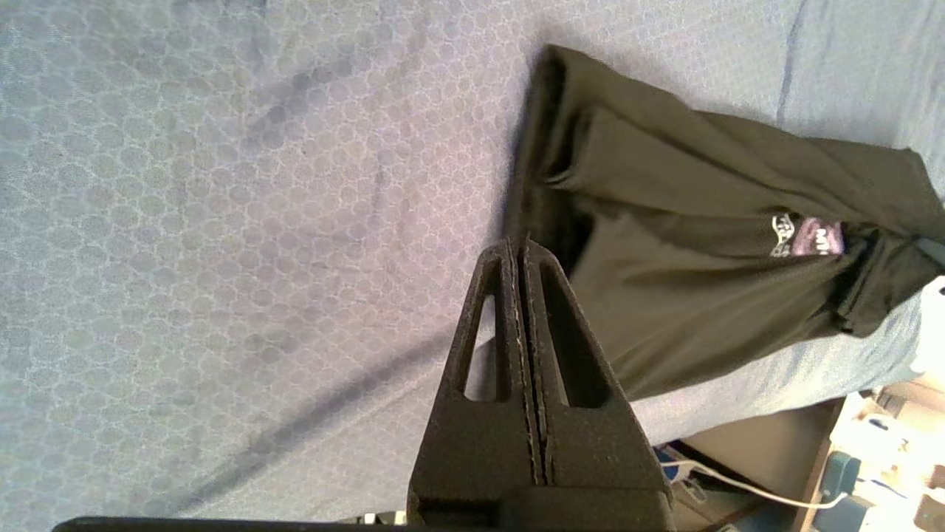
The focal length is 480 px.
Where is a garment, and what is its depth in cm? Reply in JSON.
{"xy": [661, 187], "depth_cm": 27.7}
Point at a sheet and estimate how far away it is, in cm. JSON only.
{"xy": [257, 145], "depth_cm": 17.4}
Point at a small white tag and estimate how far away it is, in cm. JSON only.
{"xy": [930, 349], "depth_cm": 92.5}
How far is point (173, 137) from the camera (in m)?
0.155
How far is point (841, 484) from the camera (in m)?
1.017
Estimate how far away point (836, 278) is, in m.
0.478
